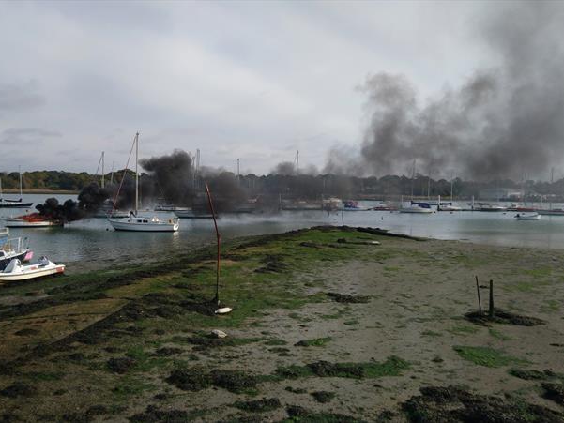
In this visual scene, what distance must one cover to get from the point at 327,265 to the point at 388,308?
345 inches

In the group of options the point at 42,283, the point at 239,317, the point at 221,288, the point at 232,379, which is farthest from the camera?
the point at 42,283

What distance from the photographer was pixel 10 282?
19732 mm

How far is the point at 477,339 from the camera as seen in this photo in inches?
454

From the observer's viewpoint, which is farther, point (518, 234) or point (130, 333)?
point (518, 234)

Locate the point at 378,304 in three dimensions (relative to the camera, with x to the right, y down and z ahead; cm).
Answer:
(322, 310, 1518)

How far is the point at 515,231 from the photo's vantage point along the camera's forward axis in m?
61.3

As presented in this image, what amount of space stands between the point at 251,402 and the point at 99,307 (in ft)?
24.4

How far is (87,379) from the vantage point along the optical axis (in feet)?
27.2

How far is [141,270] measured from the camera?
23.3m

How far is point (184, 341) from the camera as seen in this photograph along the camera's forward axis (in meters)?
10.5

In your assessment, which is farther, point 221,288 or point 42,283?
point 42,283

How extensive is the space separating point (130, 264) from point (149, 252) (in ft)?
22.2

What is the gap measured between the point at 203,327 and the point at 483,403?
21.9 ft

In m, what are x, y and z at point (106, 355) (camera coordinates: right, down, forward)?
(-3.66, 3.02, 9.45)

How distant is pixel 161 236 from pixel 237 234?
9.75 m

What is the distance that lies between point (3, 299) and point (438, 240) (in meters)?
35.6

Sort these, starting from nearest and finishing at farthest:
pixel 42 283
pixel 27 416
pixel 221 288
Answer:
pixel 27 416 < pixel 221 288 < pixel 42 283

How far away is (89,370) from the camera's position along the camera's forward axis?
28.5 ft

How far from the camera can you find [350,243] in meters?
34.6

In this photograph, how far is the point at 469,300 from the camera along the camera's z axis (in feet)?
52.1

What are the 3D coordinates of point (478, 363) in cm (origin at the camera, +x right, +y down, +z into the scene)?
(426, 330, 992)

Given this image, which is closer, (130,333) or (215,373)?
(215,373)
